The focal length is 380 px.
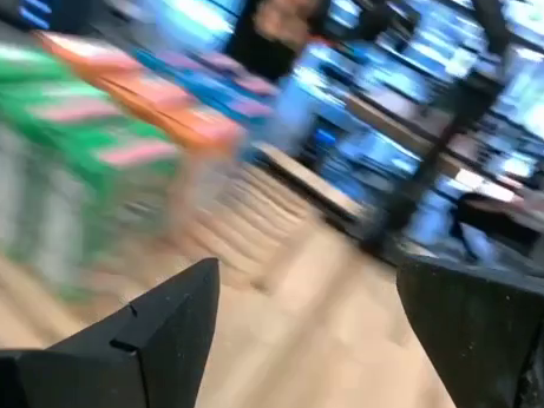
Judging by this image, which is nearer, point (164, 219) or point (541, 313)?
point (541, 313)

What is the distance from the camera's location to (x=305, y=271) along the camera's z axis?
2.334ft

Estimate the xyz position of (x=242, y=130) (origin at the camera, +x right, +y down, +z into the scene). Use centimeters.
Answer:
(-2.6, -6.6, 34.3)

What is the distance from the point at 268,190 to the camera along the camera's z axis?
1.737 ft

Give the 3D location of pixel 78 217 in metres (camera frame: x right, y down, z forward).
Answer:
(-0.117, 0.008, 0.229)

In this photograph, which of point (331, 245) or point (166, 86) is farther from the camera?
point (331, 245)

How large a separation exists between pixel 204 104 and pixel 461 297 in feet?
1.05

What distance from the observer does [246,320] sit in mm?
563

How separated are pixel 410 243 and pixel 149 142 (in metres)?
0.75

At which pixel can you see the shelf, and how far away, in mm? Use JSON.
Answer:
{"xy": [303, 275], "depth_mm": 700}

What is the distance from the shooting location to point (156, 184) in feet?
0.87

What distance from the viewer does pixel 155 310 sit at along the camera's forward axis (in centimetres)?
7.1

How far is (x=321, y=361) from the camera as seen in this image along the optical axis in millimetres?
563

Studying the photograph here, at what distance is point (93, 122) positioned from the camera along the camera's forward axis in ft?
0.83

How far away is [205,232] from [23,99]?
0.21m

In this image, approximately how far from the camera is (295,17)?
0.51m

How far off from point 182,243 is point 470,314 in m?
0.33

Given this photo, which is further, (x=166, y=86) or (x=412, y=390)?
(x=412, y=390)
